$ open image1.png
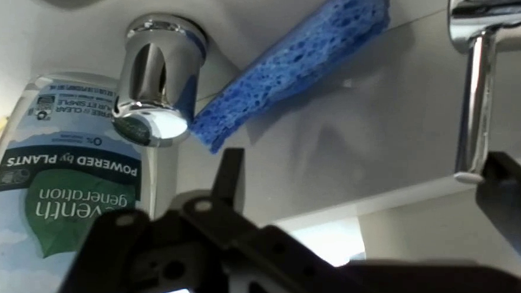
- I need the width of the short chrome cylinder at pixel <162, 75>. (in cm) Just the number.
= 4.0
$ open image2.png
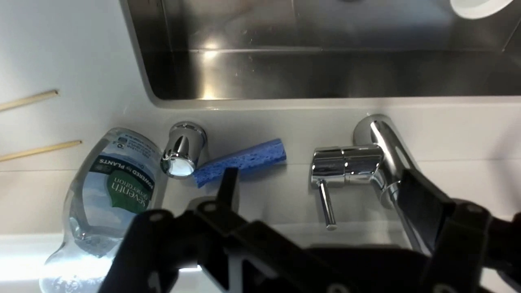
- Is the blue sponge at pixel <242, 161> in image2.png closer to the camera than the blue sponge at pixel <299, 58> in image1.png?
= no
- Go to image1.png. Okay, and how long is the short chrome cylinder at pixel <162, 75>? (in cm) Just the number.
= 7.3
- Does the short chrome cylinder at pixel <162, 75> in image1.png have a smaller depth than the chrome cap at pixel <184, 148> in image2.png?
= yes
